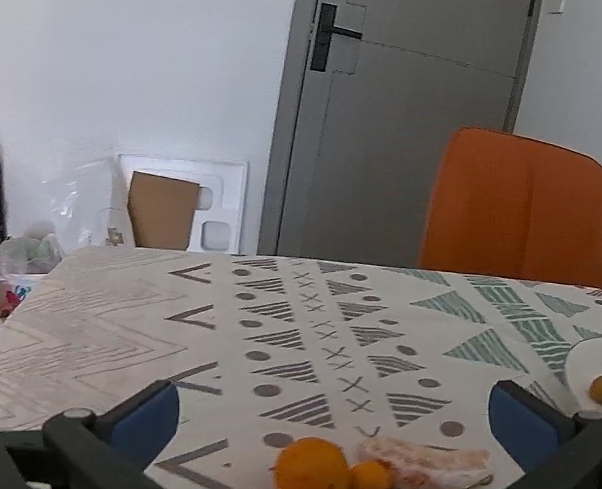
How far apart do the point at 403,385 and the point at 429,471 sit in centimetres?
10.1

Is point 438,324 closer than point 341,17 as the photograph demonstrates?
Yes

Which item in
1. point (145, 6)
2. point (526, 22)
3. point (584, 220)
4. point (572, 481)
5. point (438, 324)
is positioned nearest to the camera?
point (572, 481)

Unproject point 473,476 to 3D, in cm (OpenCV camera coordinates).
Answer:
(10.2, 13.9, 26.2)

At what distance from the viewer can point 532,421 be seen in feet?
0.345

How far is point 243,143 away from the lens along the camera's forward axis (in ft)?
5.507

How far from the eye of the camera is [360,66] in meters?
1.611

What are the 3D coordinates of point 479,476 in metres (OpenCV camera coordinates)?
(0.107, 0.141, 0.264)

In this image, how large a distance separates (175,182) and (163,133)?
0.176 m

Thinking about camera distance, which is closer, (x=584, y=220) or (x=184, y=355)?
(x=184, y=355)

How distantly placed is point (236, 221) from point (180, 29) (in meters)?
0.694

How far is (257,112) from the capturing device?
1.643 m

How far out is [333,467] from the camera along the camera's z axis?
0.238 m

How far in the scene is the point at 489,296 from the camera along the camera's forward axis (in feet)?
1.756

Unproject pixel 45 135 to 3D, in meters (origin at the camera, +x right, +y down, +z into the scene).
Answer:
(-0.908, -0.390, 1.571)

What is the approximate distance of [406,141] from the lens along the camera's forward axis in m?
1.726

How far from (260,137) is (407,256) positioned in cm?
71.3

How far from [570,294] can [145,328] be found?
51.1 centimetres

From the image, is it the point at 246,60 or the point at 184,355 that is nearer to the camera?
the point at 184,355

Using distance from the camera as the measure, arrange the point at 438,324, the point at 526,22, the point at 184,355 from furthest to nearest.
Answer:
the point at 526,22 > the point at 438,324 > the point at 184,355

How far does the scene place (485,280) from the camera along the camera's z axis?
0.571 m

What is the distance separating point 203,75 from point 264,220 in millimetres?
553

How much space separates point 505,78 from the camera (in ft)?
5.492
